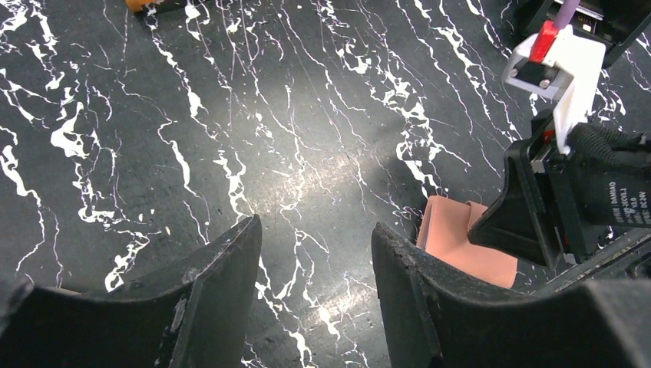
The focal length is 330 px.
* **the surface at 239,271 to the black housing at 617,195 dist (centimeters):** 22.8
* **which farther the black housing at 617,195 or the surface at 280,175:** surface at 280,175
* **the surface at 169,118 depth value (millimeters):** 340
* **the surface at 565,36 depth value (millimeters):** 204
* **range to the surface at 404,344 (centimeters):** 9.3
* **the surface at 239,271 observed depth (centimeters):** 11.4
